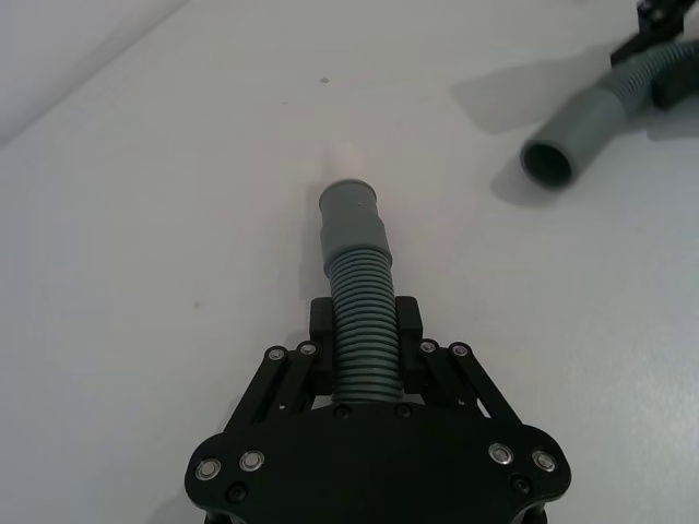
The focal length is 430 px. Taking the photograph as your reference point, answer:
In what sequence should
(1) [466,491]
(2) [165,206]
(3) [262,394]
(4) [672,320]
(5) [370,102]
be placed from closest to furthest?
(1) [466,491], (3) [262,394], (4) [672,320], (2) [165,206], (5) [370,102]

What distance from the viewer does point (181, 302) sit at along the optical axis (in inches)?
6.34

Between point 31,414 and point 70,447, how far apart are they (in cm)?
2.0

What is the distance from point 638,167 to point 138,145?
0.830 ft

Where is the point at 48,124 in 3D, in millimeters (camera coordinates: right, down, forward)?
(-166, -77, 235)

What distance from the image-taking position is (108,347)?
15.1cm

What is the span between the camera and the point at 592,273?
0.558 ft

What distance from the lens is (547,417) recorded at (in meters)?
0.134

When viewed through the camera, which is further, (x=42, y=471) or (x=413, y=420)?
(x=42, y=471)

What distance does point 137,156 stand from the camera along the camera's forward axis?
0.703ft

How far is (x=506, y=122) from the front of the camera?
232 millimetres

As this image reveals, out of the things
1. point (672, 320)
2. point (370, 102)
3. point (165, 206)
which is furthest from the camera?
point (370, 102)

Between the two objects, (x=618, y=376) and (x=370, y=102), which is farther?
(x=370, y=102)

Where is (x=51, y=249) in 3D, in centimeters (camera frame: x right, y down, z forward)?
(-12.6, -0.6, 18.0)

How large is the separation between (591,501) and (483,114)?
0.190m

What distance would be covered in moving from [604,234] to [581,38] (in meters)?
0.186

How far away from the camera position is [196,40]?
0.936 feet

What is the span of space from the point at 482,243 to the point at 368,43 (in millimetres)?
180

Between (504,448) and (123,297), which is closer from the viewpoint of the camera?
(504,448)

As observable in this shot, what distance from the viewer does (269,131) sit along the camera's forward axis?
0.222 meters

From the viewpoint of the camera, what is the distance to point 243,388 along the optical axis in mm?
142

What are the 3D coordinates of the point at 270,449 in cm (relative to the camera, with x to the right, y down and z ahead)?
(-1.7, 4.1, 9.5)

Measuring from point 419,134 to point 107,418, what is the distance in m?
0.185
